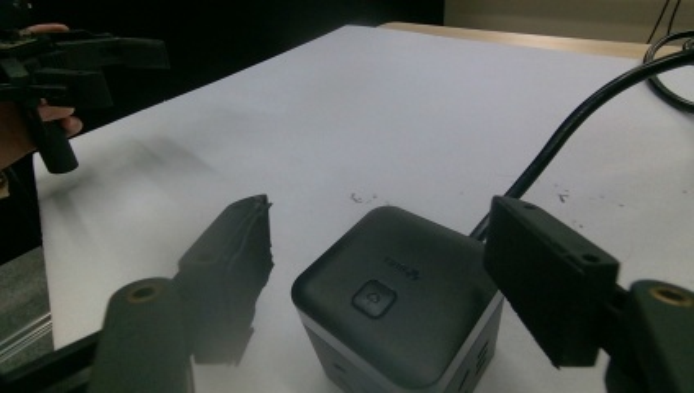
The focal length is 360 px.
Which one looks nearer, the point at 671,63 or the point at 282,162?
the point at 671,63

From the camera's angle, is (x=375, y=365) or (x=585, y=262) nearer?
(x=585, y=262)

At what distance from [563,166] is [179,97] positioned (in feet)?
1.496

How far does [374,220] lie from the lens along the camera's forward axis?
0.471ft

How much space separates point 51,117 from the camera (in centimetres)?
28.0

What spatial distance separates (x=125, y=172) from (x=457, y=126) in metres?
0.310

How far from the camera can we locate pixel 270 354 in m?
0.170

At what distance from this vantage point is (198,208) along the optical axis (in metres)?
0.272

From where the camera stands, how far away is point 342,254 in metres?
0.133

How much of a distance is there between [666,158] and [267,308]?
0.262 metres

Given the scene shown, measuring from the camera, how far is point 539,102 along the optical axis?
303 millimetres

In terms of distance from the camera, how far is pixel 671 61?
15.8 cm

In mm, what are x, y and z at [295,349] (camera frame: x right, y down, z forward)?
(-24, 74, 170)

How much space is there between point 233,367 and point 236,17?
0.741 metres

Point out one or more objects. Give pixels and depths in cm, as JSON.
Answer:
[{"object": "dark cube", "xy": [401, 298], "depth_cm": 11.4}, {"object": "button", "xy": [374, 295], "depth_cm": 11.7}]

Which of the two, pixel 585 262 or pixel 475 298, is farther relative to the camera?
pixel 475 298

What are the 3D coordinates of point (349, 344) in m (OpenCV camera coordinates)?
(0.001, 0.045, 0.108)

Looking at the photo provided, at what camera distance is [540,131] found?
0.885 feet
